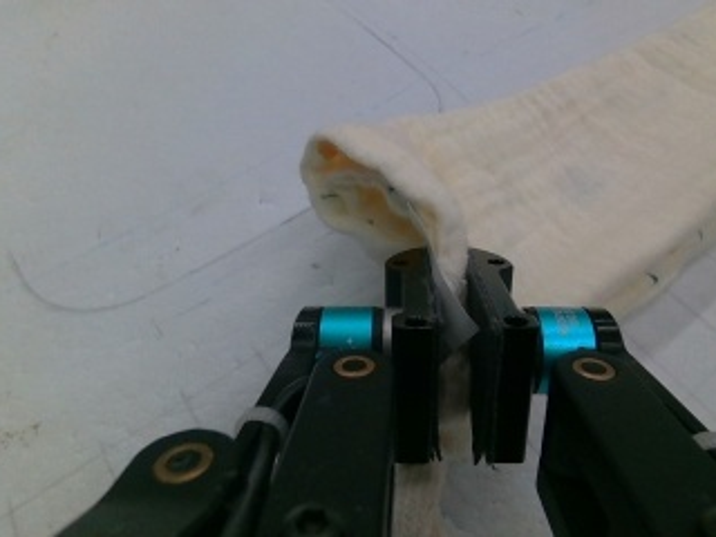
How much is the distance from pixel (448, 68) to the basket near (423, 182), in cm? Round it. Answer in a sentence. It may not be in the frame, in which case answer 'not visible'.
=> not visible
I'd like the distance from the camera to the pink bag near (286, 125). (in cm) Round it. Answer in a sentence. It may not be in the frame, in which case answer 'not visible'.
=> not visible
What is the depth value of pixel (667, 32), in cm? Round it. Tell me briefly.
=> 18 cm from the camera.
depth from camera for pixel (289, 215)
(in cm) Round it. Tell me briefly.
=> About 15 cm.
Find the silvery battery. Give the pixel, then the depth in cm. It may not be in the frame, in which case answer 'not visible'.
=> not visible
